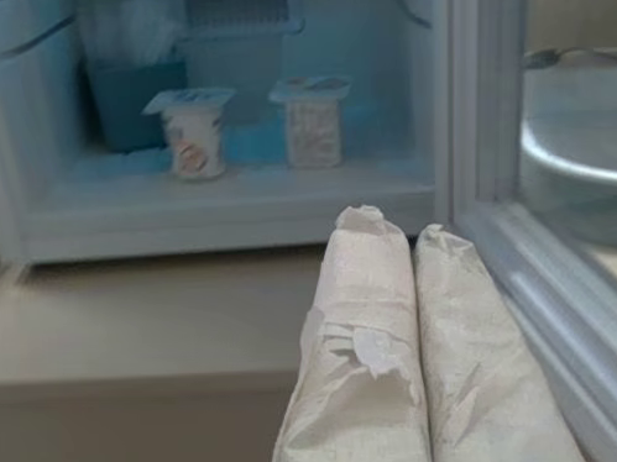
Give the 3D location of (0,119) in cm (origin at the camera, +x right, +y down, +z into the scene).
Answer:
(-21.8, -7.8, 59.4)

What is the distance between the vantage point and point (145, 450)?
542mm

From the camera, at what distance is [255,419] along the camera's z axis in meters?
0.522

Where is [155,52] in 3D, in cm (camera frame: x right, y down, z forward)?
(-12.9, -15.1, 71.2)

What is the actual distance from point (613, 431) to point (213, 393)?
0.840ft

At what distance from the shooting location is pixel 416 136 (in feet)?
2.153

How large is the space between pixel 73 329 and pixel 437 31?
31.9cm

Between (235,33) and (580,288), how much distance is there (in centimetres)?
45.4

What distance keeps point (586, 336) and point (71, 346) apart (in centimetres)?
33.6

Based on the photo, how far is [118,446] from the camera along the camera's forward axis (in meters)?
0.540

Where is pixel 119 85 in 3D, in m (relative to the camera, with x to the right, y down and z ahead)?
(-0.158, -0.121, 0.702)

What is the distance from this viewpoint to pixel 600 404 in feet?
1.207

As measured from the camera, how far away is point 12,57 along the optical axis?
61.5 cm

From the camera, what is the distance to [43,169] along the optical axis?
2.139 feet

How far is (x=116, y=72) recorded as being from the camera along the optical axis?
70.0 cm

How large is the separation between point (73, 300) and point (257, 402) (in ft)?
0.581

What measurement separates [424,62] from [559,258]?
193 millimetres

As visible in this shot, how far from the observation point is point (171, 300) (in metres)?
0.591
